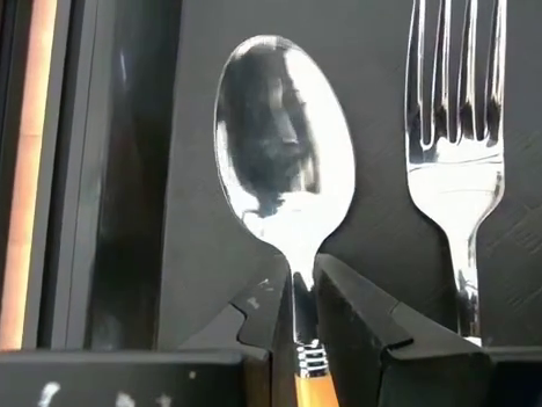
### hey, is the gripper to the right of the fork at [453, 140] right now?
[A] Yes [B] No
B

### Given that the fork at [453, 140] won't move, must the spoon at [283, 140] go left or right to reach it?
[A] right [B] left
A

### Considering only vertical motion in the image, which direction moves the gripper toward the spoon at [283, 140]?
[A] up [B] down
A

